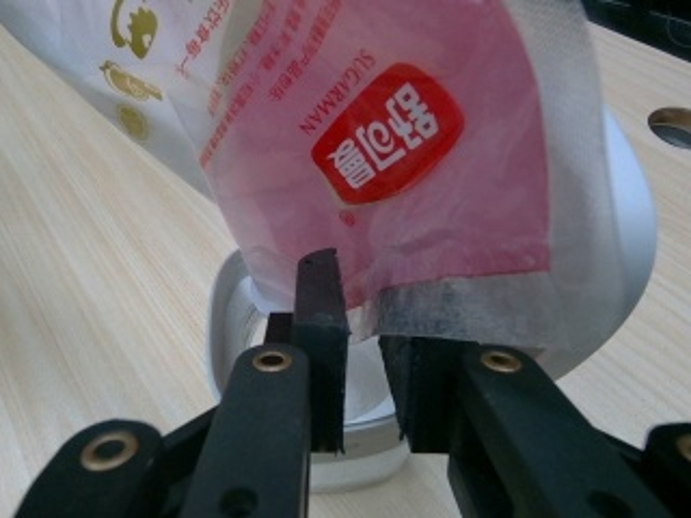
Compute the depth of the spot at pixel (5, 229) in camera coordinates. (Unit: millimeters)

around 311 millimeters

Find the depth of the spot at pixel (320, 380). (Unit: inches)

around 3.1 inches

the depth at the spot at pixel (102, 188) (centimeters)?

around 33.2 centimeters

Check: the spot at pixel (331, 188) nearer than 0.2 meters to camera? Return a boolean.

true

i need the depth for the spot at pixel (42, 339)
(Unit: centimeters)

around 26.3 centimeters

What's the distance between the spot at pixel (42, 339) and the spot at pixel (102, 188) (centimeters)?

around 12.1 centimeters

